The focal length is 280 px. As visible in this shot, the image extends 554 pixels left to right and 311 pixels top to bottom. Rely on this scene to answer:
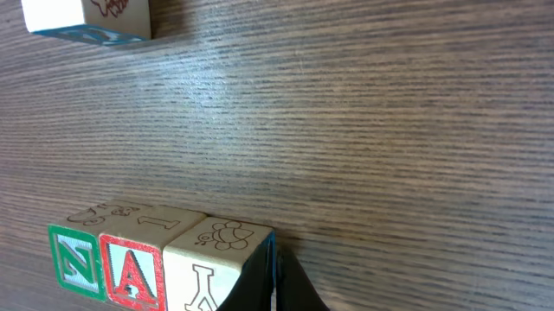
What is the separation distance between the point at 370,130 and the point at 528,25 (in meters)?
0.047

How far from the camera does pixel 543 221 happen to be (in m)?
0.080

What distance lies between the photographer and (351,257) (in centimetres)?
10.3

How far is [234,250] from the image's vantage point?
0.091 meters

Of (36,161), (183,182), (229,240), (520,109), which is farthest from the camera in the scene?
(36,161)

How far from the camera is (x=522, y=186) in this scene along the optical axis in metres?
0.080

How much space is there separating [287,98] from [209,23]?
1.62 inches

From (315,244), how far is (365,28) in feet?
0.254

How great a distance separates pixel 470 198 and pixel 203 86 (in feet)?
0.327

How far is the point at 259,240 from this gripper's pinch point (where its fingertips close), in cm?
0.8

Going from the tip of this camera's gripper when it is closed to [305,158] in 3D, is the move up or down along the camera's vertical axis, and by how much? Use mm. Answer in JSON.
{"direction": "up", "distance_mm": 34}

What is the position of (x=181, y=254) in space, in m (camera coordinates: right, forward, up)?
(-0.030, 0.090, -0.032)

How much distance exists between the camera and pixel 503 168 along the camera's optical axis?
81 millimetres

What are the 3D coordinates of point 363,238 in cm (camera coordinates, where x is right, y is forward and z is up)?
(3.2, 10.0, -3.0)

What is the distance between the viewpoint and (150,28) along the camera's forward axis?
0.369 ft

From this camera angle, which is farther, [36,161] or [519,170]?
[36,161]

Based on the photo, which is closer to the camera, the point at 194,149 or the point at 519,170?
the point at 519,170

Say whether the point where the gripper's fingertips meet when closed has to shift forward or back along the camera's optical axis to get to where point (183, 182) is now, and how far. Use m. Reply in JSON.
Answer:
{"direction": "forward", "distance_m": 0.028}

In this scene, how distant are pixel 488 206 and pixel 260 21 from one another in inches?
3.70

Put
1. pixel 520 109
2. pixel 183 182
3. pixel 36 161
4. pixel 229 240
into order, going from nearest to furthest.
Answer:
1. pixel 520 109
2. pixel 229 240
3. pixel 183 182
4. pixel 36 161

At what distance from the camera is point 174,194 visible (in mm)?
126

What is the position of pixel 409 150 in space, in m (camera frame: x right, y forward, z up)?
(0.043, 0.089, 0.001)

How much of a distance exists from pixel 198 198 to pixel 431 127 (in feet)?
0.304

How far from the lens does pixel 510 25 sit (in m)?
0.074

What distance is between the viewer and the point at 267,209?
4.37 inches

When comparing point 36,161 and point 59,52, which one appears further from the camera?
point 36,161

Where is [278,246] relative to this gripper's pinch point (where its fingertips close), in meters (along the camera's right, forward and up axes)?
(0.002, 0.017, -0.002)
